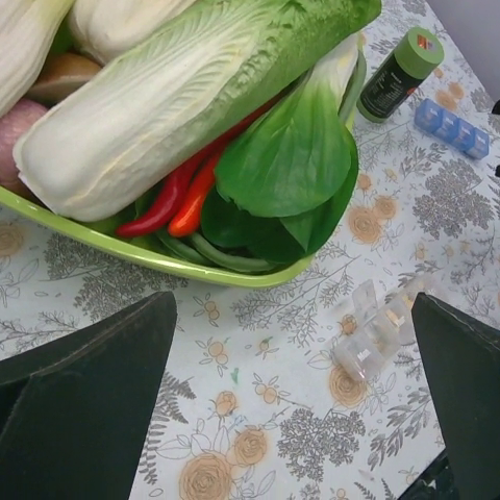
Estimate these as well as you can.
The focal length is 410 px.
> How far to the left or right of where the gripper is pointing is the round green cap? Measure in cm. Digits only. Positive means right.
12.5
> What is the depth gap between the gripper fingertips and the round green cap, along the approach direction only? Measure in cm. Digits only.
35.3
